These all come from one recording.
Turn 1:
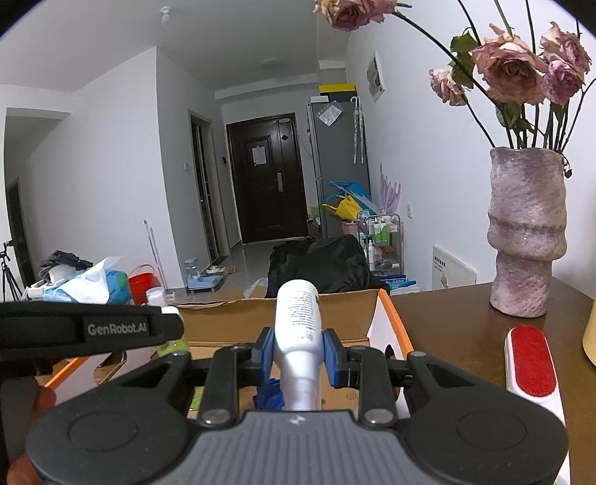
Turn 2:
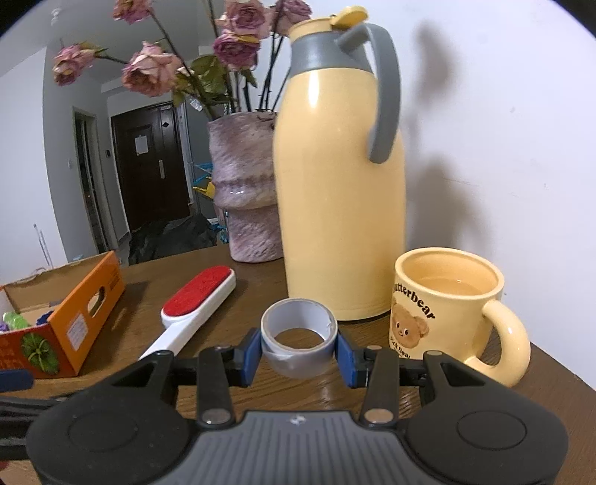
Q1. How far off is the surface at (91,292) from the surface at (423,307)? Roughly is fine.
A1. 0.4 metres

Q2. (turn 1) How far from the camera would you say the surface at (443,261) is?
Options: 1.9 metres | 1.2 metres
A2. 1.2 metres

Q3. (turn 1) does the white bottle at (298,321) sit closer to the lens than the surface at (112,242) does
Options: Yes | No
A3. Yes

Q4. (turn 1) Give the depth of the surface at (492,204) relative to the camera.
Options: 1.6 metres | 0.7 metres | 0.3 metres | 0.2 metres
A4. 0.3 metres

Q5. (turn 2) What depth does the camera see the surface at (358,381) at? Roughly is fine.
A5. 0.1 metres

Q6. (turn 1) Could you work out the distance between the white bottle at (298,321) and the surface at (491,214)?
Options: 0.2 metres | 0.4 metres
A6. 0.4 metres

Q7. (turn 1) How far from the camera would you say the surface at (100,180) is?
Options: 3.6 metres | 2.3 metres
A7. 2.3 metres

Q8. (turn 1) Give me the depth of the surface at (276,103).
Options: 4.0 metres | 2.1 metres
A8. 4.0 metres

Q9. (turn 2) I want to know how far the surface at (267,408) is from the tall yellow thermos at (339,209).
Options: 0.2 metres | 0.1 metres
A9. 0.2 metres

